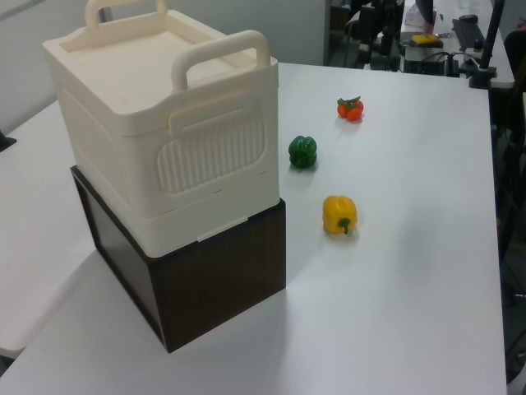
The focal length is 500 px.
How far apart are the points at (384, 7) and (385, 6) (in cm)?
0.4
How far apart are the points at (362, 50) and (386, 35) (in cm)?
10.2
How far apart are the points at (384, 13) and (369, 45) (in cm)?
6.4
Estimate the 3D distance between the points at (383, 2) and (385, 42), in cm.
11.2
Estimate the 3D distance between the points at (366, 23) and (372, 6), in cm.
4.2
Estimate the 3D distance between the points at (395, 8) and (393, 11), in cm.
2.1
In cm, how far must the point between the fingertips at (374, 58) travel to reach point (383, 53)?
4.4
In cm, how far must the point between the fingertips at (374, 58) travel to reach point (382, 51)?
4.5
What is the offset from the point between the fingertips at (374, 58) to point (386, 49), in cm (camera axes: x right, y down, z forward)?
3.0, -2.5, 2.3
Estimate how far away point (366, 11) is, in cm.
90.7
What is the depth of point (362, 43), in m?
0.943
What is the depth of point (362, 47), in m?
0.949
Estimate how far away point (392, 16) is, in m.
0.960
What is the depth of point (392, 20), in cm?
97.0
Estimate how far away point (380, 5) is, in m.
0.919
